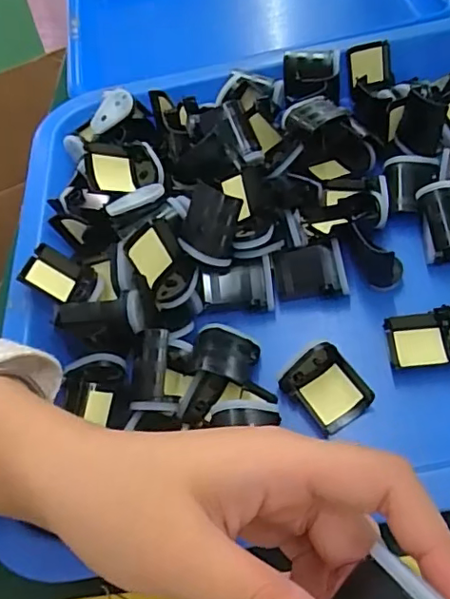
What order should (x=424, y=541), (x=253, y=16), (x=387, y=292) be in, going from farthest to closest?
(x=253, y=16), (x=387, y=292), (x=424, y=541)

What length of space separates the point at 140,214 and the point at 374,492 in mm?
221

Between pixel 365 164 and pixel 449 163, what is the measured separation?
0.055m

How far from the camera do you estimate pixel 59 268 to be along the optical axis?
0.336 meters

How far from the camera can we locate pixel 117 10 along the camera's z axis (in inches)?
24.27

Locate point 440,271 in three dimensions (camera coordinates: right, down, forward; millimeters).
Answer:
(131, -17, 317)

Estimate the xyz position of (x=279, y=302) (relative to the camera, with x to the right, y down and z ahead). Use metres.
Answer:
(0.034, 0.002, 0.328)

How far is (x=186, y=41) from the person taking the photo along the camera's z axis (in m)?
0.659

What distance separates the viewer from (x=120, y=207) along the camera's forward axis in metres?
0.325

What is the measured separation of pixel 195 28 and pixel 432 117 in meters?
0.406

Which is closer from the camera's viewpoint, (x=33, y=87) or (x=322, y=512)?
(x=322, y=512)

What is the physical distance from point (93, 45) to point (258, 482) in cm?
64.7

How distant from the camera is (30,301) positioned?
12.55 inches

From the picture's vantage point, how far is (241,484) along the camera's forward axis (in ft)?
0.517

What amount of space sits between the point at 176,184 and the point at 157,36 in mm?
395

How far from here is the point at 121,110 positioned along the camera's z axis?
0.389m

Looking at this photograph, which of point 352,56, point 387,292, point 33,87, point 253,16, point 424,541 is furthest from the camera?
point 33,87

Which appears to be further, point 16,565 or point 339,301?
point 339,301

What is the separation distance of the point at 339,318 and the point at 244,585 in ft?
0.646

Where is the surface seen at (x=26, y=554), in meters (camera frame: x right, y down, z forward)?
(-0.084, 0.109, 0.242)

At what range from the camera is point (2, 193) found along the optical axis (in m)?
0.936

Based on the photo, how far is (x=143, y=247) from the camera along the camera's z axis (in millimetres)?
302

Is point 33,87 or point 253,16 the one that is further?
point 33,87
